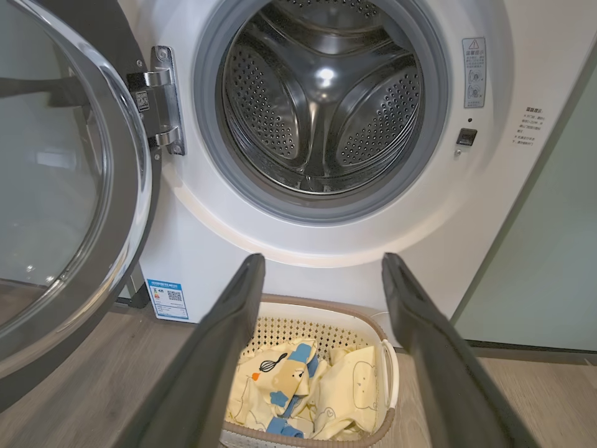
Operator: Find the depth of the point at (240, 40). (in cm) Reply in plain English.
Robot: From the look of it, the point at (240, 40) is 38.3 centimeters from the camera.
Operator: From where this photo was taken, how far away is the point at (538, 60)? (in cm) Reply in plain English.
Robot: Measured from the camera, the point at (538, 60) is 30.8 centimeters away.
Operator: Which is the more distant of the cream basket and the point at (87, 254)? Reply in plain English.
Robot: Comparing how far the cream basket and the point at (87, 254) are from the camera, the farther is the cream basket.
